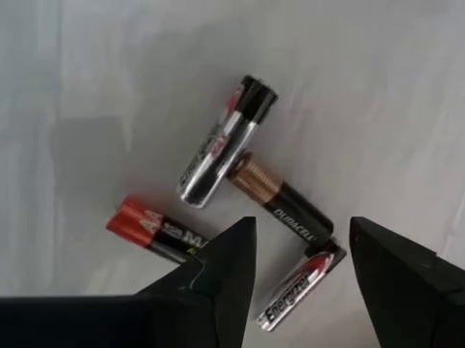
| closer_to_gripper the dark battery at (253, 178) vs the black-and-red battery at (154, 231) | the dark battery |
